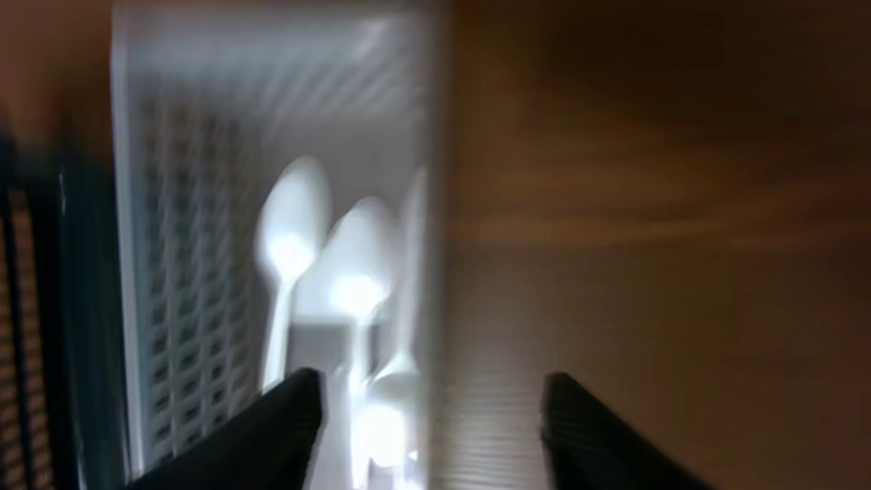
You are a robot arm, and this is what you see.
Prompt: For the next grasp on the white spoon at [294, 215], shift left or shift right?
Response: left

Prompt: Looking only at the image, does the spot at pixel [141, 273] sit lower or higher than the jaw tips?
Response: higher

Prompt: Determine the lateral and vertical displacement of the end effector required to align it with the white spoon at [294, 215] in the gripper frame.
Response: 84 mm to the left, 25 mm down

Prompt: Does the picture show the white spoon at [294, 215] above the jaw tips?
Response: yes

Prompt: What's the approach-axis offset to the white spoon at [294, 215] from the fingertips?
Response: 179 mm

